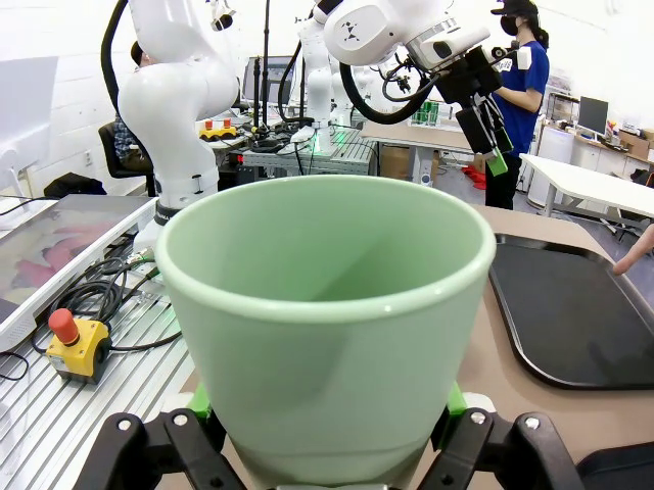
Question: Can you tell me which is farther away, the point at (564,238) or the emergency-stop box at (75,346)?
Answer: The point at (564,238) is the farther one.

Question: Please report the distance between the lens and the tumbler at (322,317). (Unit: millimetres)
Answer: The camera is 56 millimetres from the tumbler at (322,317).

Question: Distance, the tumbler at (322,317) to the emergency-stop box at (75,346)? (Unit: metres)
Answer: 0.507 metres

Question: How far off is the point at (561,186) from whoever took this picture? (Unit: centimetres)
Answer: I'd estimate 100.6 centimetres.

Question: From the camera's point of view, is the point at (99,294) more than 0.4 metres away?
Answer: yes

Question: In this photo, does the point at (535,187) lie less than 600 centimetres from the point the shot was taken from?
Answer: yes

